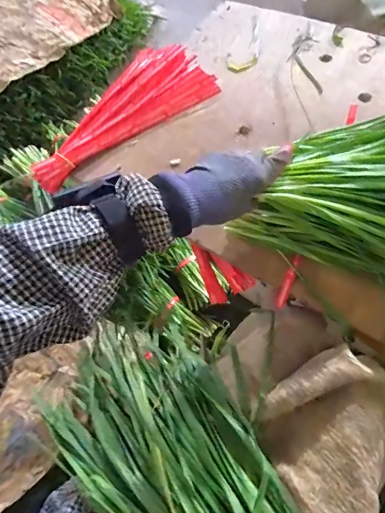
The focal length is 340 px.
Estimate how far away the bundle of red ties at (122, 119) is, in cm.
57.0
